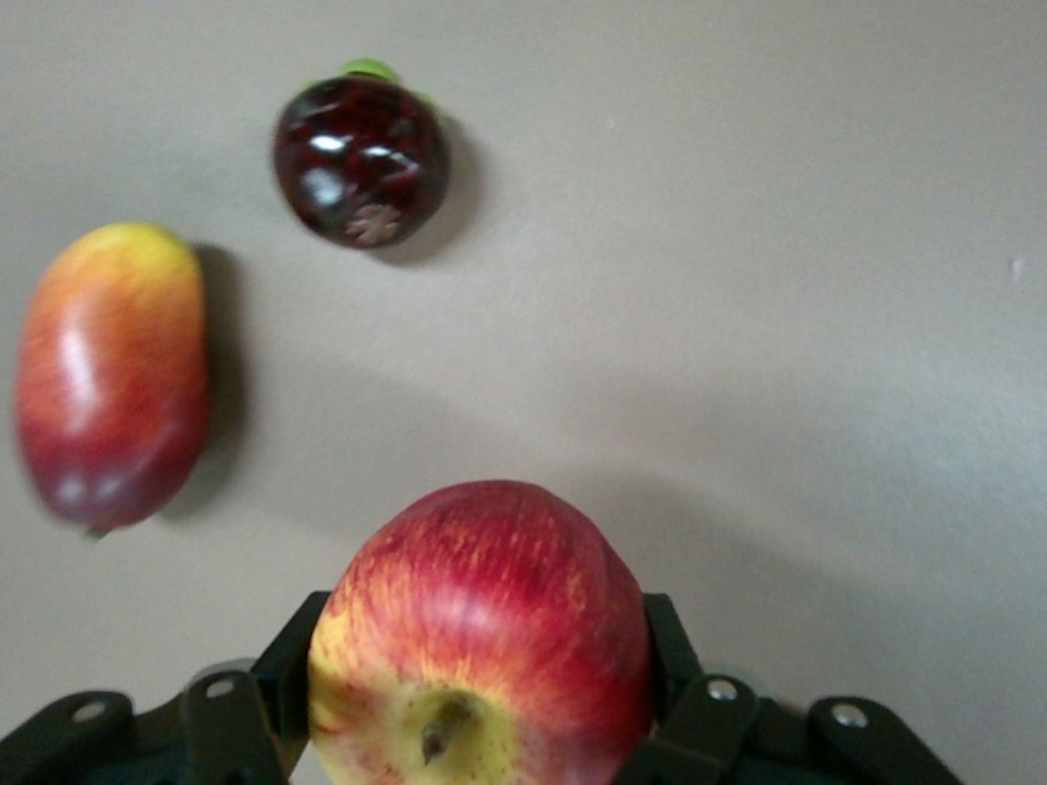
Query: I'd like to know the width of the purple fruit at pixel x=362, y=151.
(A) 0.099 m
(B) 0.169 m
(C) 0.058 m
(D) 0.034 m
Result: C
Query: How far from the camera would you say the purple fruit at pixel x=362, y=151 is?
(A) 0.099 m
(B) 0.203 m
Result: B
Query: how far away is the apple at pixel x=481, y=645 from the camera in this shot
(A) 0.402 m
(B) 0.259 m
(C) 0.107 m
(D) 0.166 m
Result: C
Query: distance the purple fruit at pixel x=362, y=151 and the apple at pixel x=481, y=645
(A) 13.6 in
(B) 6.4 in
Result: B
